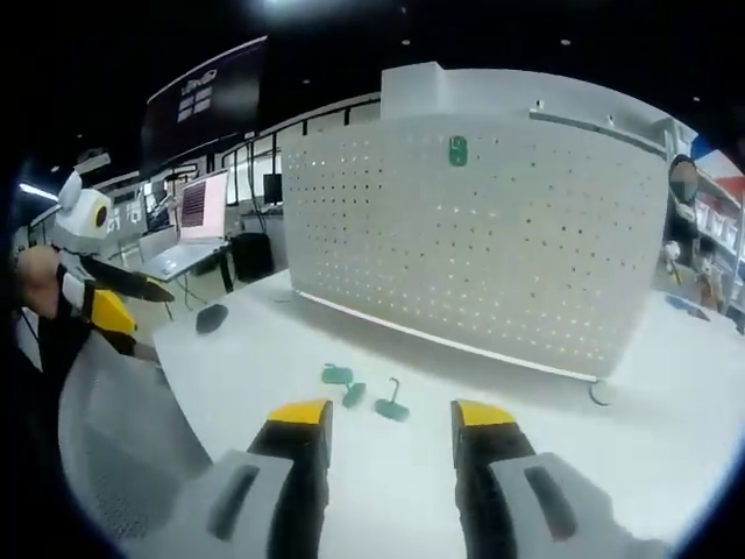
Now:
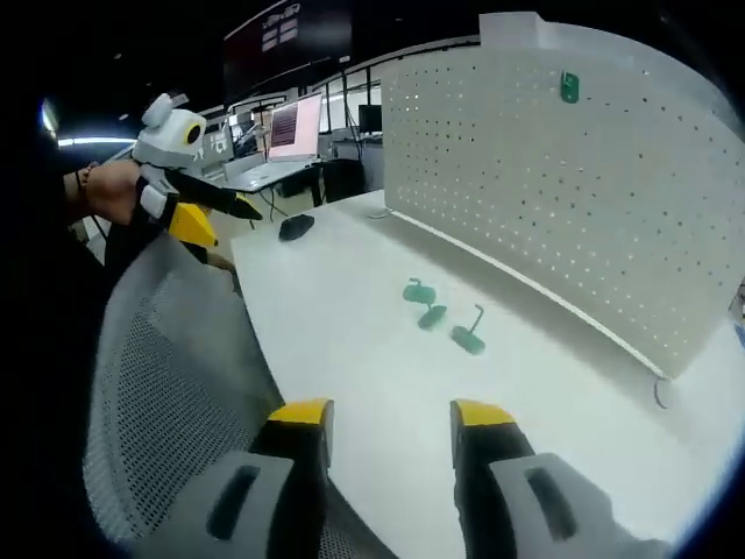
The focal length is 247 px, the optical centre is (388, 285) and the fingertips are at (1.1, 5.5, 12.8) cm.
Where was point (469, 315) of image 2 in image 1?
[387, 388]
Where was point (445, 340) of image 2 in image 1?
[370, 415]
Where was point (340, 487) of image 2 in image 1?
out of view
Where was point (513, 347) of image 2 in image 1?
[438, 405]
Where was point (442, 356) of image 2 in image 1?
[371, 430]
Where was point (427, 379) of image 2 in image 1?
[362, 453]
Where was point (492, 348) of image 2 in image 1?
[417, 412]
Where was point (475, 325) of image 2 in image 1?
[395, 396]
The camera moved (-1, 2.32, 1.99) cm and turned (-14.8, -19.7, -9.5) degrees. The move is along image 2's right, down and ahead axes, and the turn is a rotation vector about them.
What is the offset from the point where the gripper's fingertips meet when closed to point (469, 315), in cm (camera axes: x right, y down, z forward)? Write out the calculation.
In image 1: (387, 388)
Lens distortion: too large to triangulate
Estimated depth ~ 31.4 cm
Right of the camera ~ 10.7 cm
Down from the camera ~ 4.0 cm
Offset = (right, down, depth) - fingertips = (10.7, 4.0, 31.4) - (1.1, 5.5, 12.8) = (9.6, -1.5, 18.6) cm
Between the fingers? no
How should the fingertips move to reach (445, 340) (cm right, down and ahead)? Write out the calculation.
In image 1: (370, 415)
Lens distortion: small
With the camera's turn undone = (370, 415) rotated by (14.8, 19.7, 9.5) degrees = (439, 346)
Shift in x = 439 - 445 = -6 px, too small to triangulate
Estimated depth ~ 28.2 cm
Right of the camera ~ 6.7 cm
Down from the camera ~ 6.5 cm
Offset = (right, down, depth) - fingertips = (6.7, 6.5, 28.2) - (1.1, 5.5, 12.8) = (5.6, 1.0, 15.4) cm
Between the fingers? no
